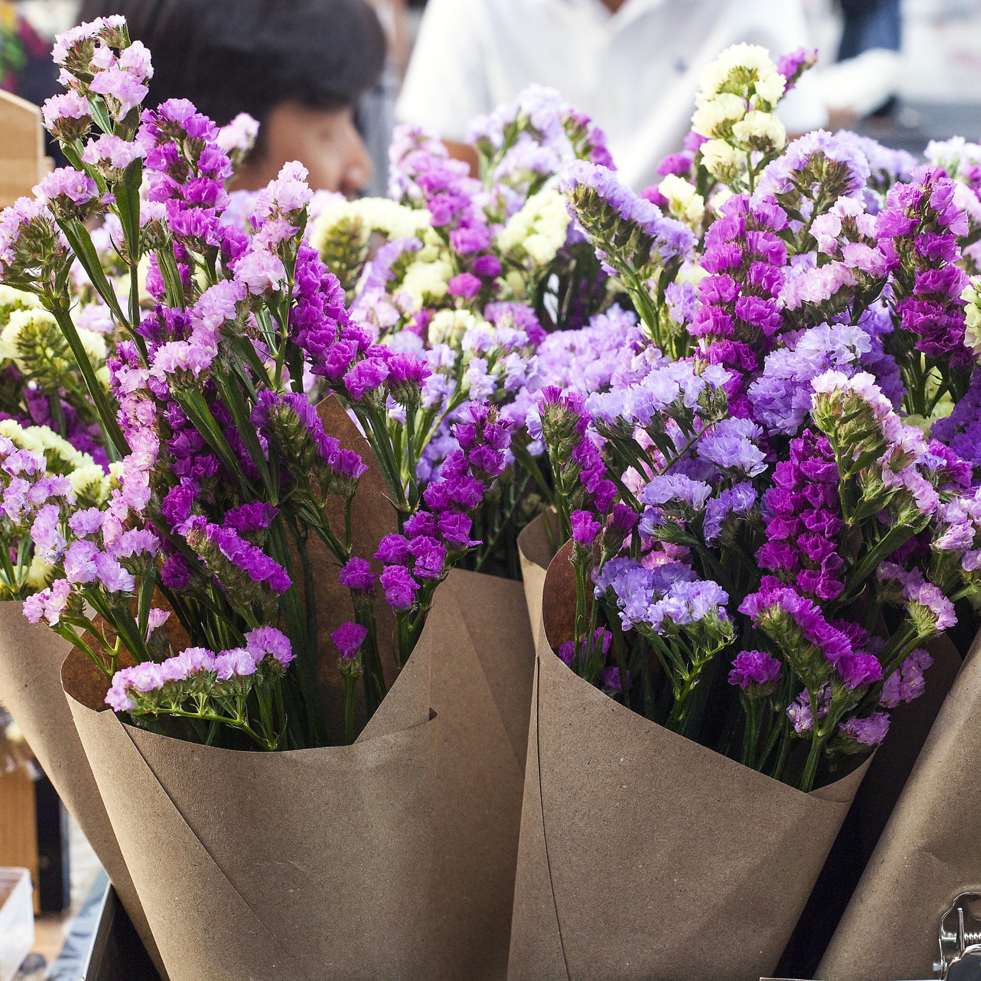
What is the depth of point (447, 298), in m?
2.42
